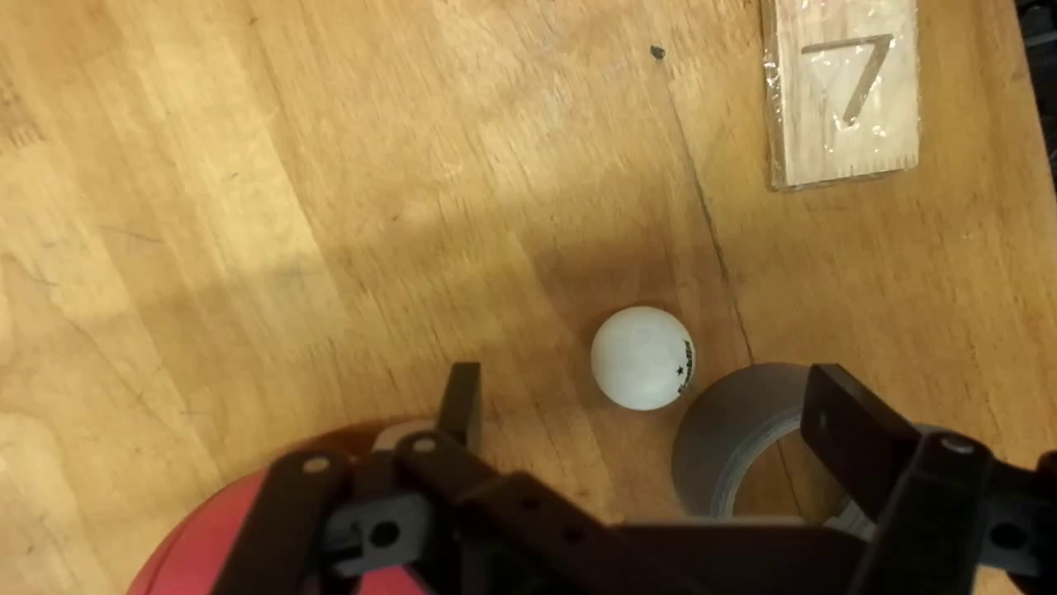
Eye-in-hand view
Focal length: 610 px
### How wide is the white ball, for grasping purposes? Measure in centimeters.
3.9 cm

